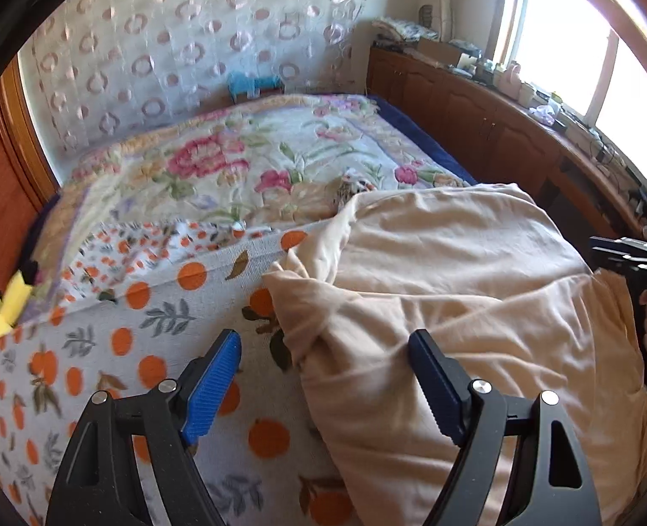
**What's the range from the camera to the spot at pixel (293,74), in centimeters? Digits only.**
138.0

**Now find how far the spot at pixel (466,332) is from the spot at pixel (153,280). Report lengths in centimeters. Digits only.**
18.5

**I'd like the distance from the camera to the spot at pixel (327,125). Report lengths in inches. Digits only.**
33.2

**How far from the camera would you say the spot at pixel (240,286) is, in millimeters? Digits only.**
144

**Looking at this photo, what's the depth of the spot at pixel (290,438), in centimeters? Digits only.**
10.1

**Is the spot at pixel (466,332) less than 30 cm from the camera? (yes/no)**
Yes.

